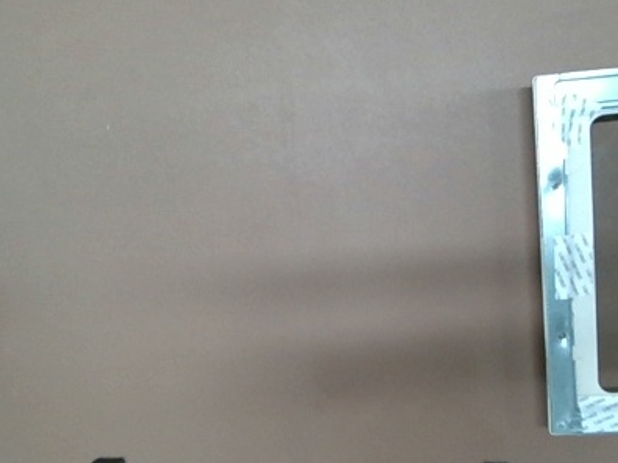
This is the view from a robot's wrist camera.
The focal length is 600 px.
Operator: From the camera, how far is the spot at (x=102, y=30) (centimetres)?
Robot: About 52.2 centimetres.
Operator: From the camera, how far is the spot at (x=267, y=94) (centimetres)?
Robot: About 51.1 centimetres.
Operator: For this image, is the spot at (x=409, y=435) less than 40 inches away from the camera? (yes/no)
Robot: Yes.
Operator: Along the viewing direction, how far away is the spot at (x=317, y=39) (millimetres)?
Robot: About 503 millimetres.
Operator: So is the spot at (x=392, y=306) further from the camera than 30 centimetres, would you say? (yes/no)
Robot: Yes.
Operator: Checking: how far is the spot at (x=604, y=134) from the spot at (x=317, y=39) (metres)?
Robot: About 0.250 metres.
